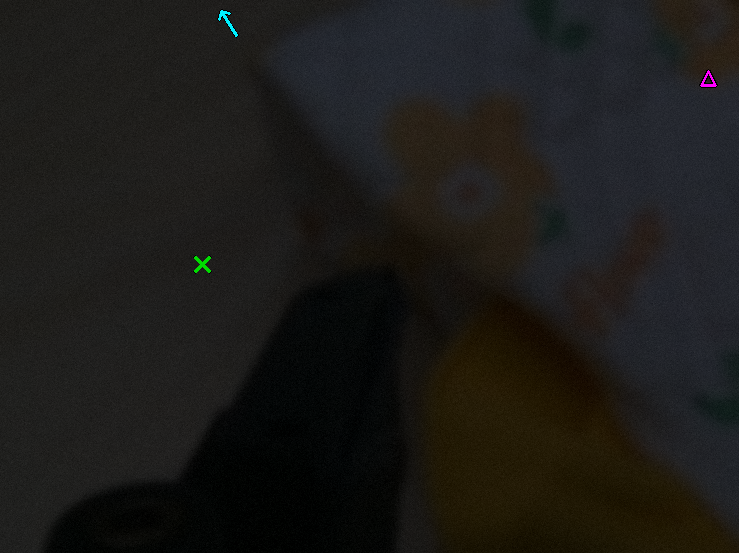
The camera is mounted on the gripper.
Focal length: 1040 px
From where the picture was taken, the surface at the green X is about 20 centimetres away.
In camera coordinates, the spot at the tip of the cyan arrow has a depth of 24 centimetres.
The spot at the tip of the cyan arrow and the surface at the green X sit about 7 centimetres from each other.
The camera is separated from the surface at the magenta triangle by 18 centimetres.
